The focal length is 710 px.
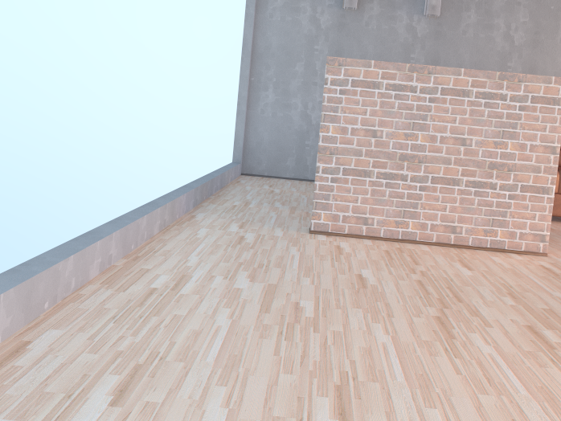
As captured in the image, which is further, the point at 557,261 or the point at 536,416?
the point at 557,261

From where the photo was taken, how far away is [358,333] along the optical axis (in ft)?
7.65

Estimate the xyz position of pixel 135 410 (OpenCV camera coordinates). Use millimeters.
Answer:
(-321, 442, 1607)

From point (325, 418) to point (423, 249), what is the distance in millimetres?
2541

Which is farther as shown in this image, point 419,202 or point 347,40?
point 347,40

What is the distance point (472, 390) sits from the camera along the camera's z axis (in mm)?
1911

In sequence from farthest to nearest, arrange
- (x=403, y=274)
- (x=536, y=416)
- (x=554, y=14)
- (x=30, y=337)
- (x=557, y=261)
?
(x=554, y=14)
(x=557, y=261)
(x=403, y=274)
(x=30, y=337)
(x=536, y=416)

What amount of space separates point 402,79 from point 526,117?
2.49 feet

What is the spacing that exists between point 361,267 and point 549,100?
5.44 feet

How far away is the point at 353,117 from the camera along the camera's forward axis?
418 centimetres

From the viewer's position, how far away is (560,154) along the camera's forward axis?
6615 mm

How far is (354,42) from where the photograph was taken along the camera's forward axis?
7.69m

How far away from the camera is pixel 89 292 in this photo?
2543mm

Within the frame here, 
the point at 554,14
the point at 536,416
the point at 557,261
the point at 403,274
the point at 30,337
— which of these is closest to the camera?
the point at 536,416

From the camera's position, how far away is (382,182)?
422 centimetres

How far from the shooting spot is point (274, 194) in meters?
6.29

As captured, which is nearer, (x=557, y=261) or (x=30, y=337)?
(x=30, y=337)

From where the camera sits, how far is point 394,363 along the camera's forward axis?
207cm

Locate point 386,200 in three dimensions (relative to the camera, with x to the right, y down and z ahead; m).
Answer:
(0.63, -0.06, 4.24)

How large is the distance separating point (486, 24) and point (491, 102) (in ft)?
12.6

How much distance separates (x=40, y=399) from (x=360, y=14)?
22.0 feet

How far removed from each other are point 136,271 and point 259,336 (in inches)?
34.5

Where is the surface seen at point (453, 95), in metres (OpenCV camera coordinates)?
(1.02, -0.68, 4.14)
